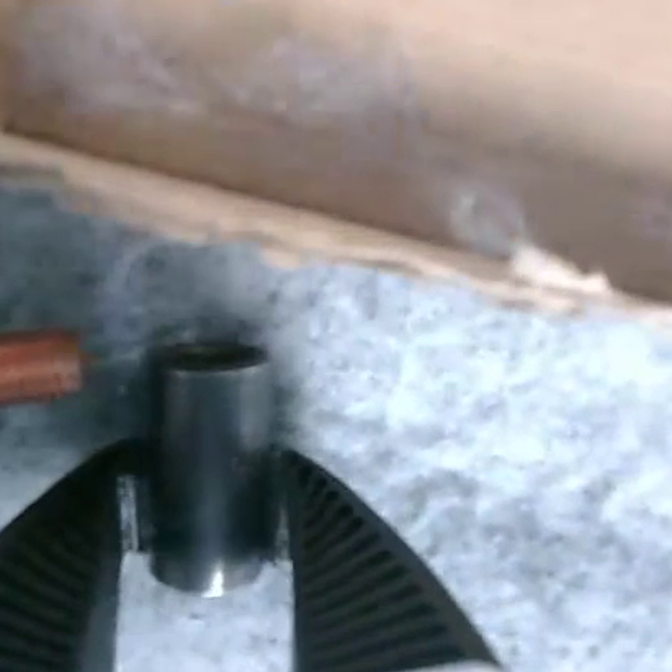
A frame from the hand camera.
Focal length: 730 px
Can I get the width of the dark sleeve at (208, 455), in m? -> 0.020 meters
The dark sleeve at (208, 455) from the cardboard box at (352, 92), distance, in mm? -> 59 millimeters
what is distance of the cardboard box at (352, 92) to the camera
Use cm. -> 11.2 centimeters
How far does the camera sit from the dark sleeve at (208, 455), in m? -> 0.106 meters
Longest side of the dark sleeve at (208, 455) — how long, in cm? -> 3.8 centimeters
